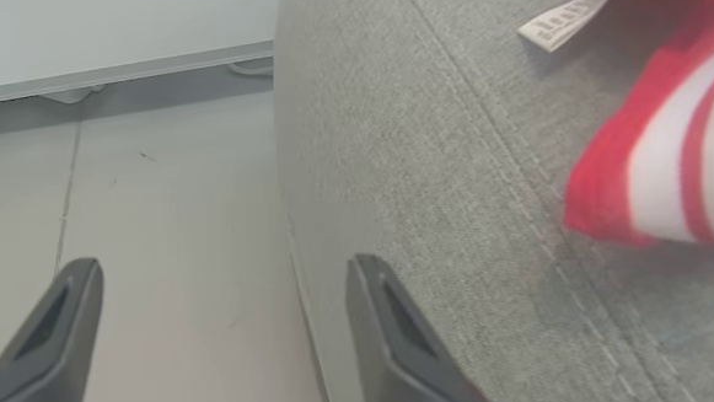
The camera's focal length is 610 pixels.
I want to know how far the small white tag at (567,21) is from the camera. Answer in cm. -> roughly 18.1cm
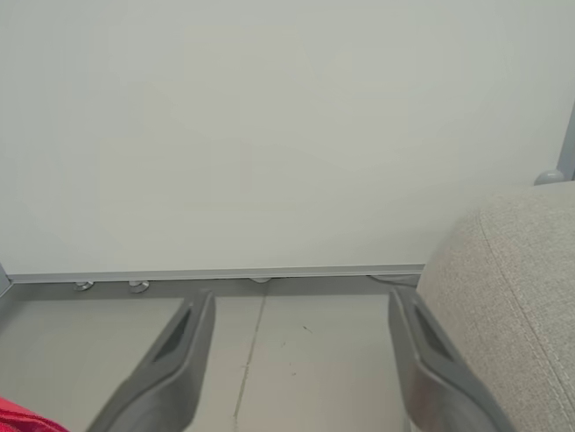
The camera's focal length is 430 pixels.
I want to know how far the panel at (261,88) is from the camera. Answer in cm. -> roughly 61.4cm
